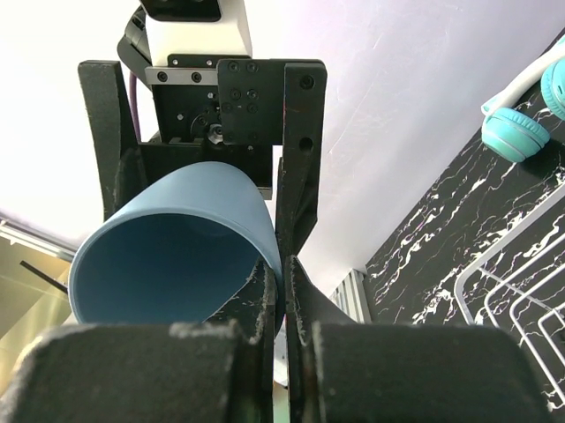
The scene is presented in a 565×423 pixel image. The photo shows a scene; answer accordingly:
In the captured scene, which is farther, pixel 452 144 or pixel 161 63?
pixel 452 144

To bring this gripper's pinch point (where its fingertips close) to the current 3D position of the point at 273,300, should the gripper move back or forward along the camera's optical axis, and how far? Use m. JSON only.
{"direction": "back", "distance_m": 0.057}

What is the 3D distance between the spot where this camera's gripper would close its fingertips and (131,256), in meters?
0.067

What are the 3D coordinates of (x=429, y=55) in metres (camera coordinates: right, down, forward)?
(0.252, -0.283, 0.603)

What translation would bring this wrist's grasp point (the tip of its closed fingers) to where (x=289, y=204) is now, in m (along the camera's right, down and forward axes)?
(0.003, -0.025, 0.030)

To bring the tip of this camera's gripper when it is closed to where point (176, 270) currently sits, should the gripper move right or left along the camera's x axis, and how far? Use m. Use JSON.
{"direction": "left", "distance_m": 0.054}

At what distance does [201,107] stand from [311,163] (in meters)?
0.076

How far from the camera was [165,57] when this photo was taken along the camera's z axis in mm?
196

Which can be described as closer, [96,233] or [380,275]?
[96,233]

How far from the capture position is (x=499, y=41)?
1.920 ft

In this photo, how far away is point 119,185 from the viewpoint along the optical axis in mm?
176

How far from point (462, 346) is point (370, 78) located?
668 millimetres

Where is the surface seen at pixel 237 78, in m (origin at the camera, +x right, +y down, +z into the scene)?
(-0.025, -0.072, 0.182)

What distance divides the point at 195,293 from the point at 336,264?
703mm

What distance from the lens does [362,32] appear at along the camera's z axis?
1.944 feet

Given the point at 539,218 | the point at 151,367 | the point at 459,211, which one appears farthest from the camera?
the point at 459,211

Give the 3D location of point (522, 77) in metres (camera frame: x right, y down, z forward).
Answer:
(0.382, -0.222, 0.552)

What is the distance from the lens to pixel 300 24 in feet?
1.948

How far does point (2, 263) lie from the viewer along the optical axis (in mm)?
2915

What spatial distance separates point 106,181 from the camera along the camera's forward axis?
17.7 centimetres

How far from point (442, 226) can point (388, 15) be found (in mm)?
376

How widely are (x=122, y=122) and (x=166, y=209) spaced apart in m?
0.097

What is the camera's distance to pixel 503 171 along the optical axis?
539 millimetres

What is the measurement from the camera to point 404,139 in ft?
2.234

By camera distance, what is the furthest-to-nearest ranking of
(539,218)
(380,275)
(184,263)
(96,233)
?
(380,275) > (539,218) > (184,263) > (96,233)

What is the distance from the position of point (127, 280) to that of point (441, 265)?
0.540m
